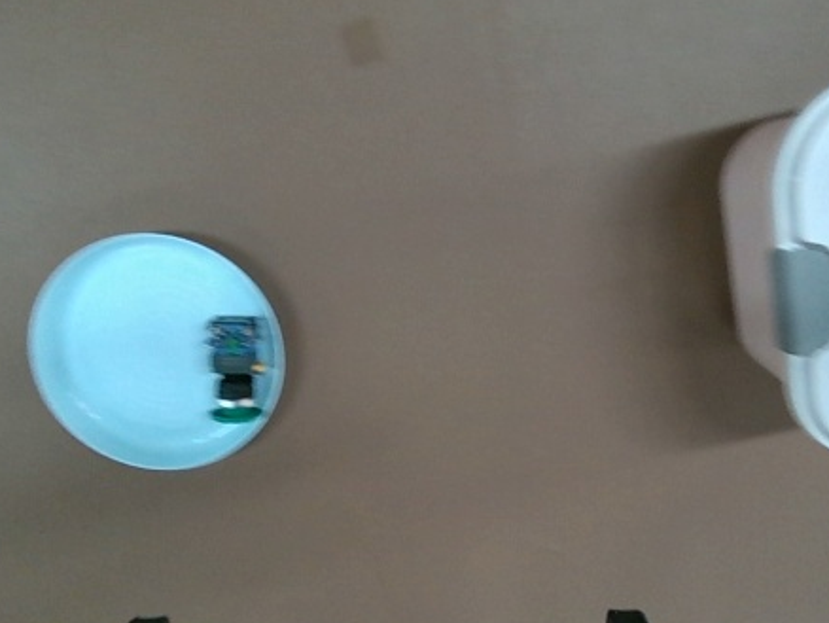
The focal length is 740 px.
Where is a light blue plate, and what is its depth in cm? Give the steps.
Position in the image: (120, 355)
Endpoints: (29, 351), (282, 351)
Size in the image = 282 - 29 = 253 px
True size: about 18.7 cm
Distance from the camera = focal length * true size / size in the image = 740 * 18.7 / 253 = 54.7 cm
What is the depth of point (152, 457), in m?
0.573
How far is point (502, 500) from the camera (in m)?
0.615
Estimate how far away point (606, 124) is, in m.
0.545
